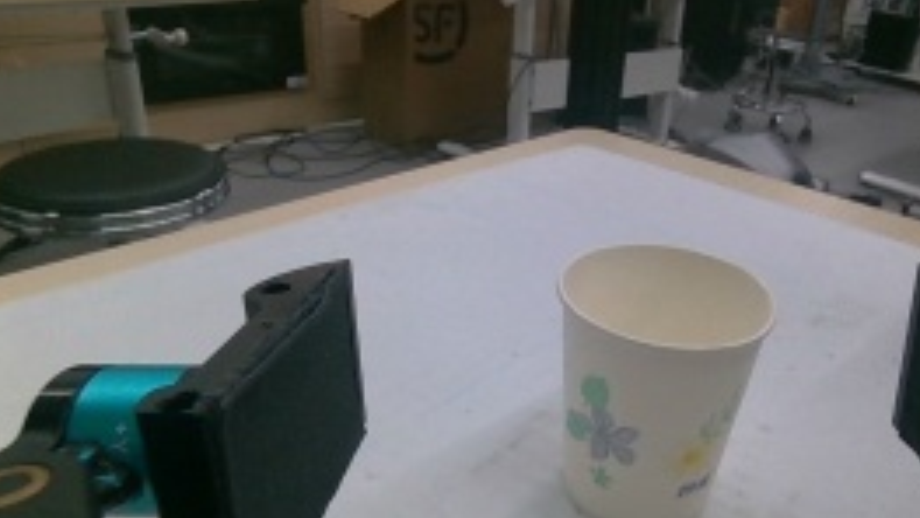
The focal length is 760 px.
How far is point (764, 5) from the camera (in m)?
3.77
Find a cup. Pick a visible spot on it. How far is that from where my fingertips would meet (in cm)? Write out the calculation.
Where the fingertips would meet: pixel (628, 350), depth: about 11.4 cm
Cup: pixel (666, 386), depth: about 22.2 cm
Forward = object depth - fingertip depth = 22.2 - 11.4 = 10.8 cm
Right of the fingertips: about 2.0 cm
Down from the fingertips: about 1.8 cm
Distance = sqrt(forward^2 + right^2 + down^2) = sqrt(10.8^2 + 2.0^2 + 1.8^2) = 11.1 cm
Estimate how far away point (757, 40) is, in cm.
383.0
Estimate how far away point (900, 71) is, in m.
4.46
